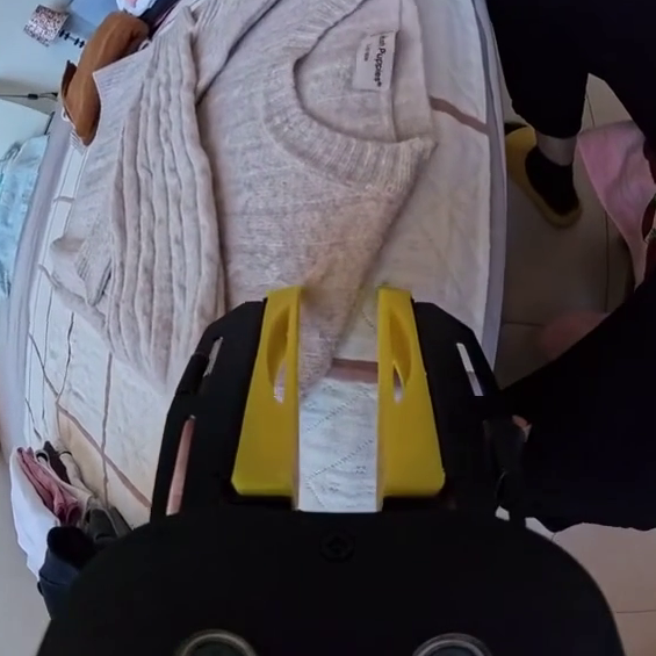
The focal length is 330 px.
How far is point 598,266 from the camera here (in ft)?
2.00

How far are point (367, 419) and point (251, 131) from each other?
238 millimetres

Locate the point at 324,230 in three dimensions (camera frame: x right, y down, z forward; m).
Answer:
(-0.002, -0.062, 0.201)

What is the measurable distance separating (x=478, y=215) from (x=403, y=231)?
0.220ft

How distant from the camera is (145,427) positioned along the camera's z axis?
0.998 ft

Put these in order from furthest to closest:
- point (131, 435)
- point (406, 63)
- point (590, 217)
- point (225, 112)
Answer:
point (590, 217) → point (131, 435) → point (225, 112) → point (406, 63)

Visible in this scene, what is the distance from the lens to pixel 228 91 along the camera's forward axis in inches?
10.15

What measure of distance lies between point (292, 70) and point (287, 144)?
0.254ft

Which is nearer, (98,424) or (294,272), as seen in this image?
(294,272)

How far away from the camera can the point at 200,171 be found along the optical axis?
0.798 ft

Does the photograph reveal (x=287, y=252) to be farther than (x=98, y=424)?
No

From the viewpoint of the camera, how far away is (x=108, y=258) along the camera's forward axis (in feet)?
1.12

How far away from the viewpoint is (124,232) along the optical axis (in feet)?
0.95

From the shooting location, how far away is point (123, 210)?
0.958 ft

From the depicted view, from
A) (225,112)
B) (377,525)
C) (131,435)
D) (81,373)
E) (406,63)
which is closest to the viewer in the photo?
(377,525)

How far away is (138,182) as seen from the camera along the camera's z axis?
29.4cm

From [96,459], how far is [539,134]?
0.93 m

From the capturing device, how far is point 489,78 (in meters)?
0.22

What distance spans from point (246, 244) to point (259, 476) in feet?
0.63

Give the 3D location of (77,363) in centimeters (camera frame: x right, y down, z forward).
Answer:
(-40.6, 6.8, 43.8)

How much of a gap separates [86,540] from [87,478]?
187 mm

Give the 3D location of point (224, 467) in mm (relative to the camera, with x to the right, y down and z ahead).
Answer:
(-23, 32, 68)

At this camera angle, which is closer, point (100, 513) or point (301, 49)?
point (301, 49)
